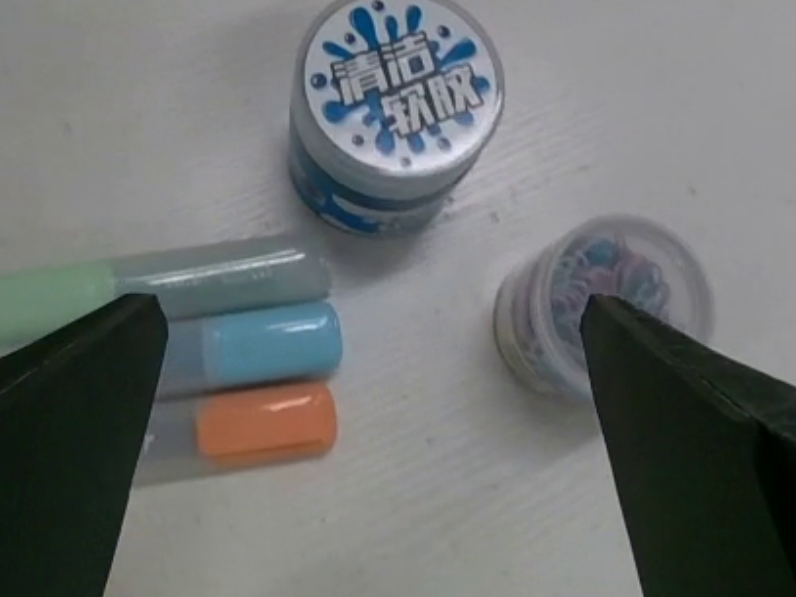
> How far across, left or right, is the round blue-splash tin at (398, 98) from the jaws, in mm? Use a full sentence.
The left/right gap between the gripper fingers and the round blue-splash tin at (398, 98) measures 5 mm right.
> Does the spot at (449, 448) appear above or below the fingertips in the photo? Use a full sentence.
The spot at (449, 448) appears below the fingertips in the photo.
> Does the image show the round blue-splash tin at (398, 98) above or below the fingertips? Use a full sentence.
The round blue-splash tin at (398, 98) appears above the fingertips in the image.
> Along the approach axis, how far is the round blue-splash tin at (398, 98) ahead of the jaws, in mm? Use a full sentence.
Along the tool axis, the round blue-splash tin at (398, 98) sits beyond the tool tip by 89 mm.
